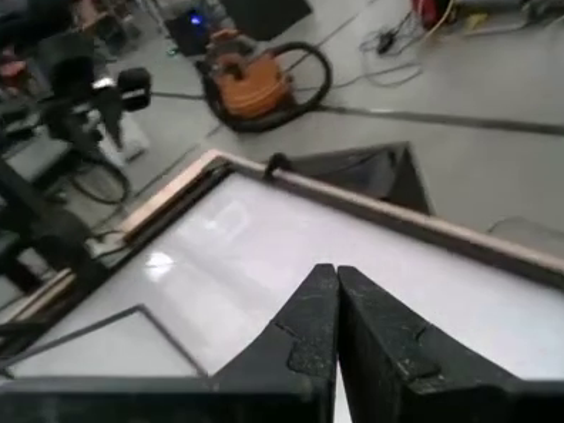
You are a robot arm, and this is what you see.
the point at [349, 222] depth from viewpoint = 2.5 ft
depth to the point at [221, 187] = 3.5 ft
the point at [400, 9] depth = 12.7 ft
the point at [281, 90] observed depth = 11.3 ft
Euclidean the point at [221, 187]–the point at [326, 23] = 12.7 ft
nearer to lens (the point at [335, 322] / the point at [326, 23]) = The point at [335, 322]
